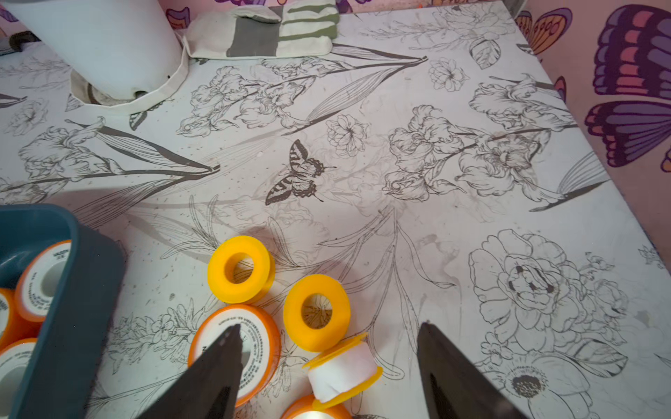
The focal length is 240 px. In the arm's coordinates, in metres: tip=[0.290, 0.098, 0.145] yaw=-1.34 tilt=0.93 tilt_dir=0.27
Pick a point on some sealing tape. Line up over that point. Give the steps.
Sealing tape: pixel (238, 248)
Spot straight below the gripper: (337, 336)
Gap right in the image ≈ -0.095 m
Gap up in the image ≈ 0.069 m
Image right, in the arm's axes = (cos(yaw), sin(yaw)) = (cos(-1.34), sin(-1.34)) = (0.229, -0.973)
Image up, in the arm's axes = (-sin(yaw), cos(yaw)) = (0.973, 0.229)
Move = gap right × image right + gap up × image up = -0.095 × (0.229, -0.973) + 0.069 × (0.973, 0.229) = (0.045, 0.108) m
New position = tip + move = (0.290, 0.098) + (0.045, 0.108) = (0.335, 0.206) m
Length of the move = √(0.045² + 0.108²) = 0.117 m
Lined up to begin with (within 0.02 m)? 0.117 ≥ 0.02, so no
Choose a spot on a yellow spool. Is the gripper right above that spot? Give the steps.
Yellow spool: pixel (313, 339)
Spot straight below the gripper: (337, 336)
Gap right in the image ≈ -0.019 m
Gap up in the image ≈ -0.003 m
Image right, in the arm's axes = (cos(yaw), sin(yaw)) = (cos(-1.34), sin(-1.34)) = (0.229, -0.973)
Image up, in the arm's axes = (-sin(yaw), cos(yaw)) = (0.973, 0.229)
Move = gap right × image right + gap up × image up = -0.019 × (0.229, -0.973) + (-0.003) × (0.973, 0.229) = (-0.007, 0.018) m
New position = tip + move = (0.290, 0.098) + (-0.007, 0.018) = (0.283, 0.116) m
Length of the move = √((-0.007)² + 0.018²) = 0.019 m
Lined up (within 0.02 m)? 0.019 < 0.02, so yes
